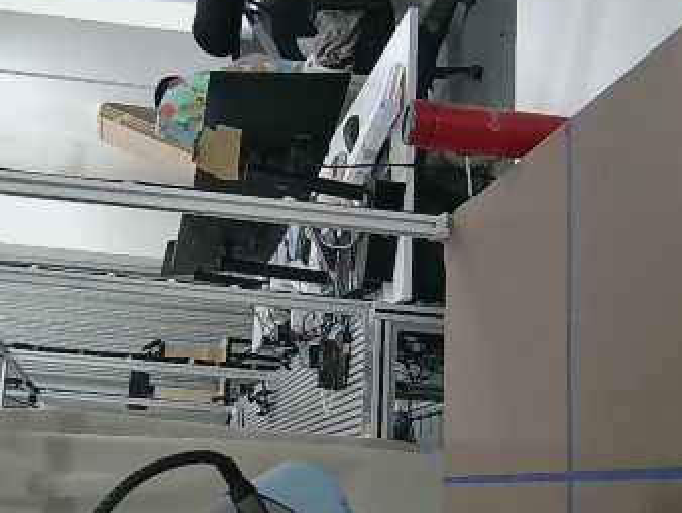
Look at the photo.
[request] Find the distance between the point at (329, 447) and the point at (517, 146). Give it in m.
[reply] 0.82
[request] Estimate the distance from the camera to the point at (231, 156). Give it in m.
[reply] 2.23
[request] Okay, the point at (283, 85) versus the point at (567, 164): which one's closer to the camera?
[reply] point at (567, 164)
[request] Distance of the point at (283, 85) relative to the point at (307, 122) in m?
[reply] 0.13
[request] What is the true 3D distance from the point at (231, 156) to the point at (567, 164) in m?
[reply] 1.25
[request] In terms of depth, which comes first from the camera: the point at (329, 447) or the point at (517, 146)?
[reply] point at (517, 146)
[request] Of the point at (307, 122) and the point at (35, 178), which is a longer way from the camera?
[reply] point at (307, 122)
